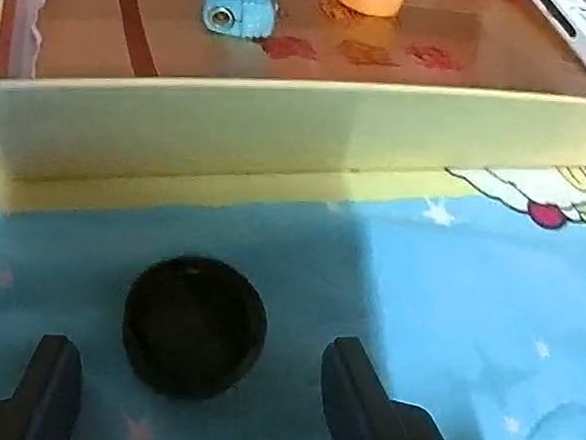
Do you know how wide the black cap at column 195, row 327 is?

about 3.0 centimetres

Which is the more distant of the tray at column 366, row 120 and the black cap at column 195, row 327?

the tray

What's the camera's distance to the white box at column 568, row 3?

about 23.1 centimetres

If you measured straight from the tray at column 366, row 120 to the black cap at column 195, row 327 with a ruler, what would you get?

about 7.1 centimetres

